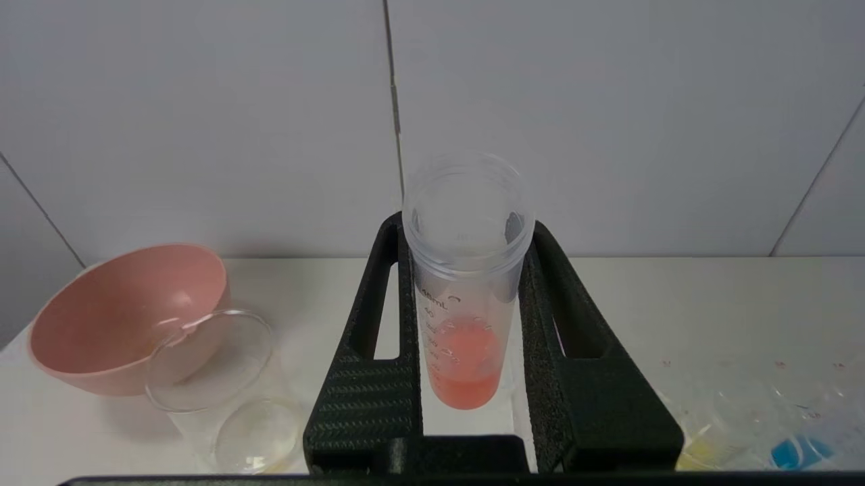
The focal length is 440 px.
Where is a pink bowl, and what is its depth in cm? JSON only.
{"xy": [154, 289], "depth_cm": 42.7}
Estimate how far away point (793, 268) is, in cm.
45.9
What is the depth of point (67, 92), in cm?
39.0
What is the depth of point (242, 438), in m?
0.34
